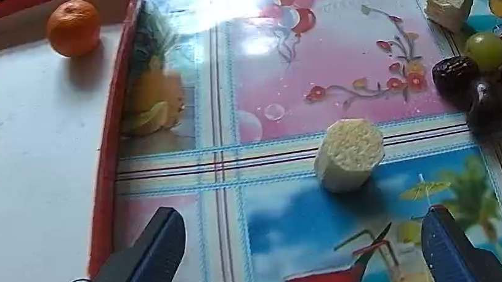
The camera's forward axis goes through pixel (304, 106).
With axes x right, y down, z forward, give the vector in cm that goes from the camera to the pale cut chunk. 1.9, 1.9, 15.7
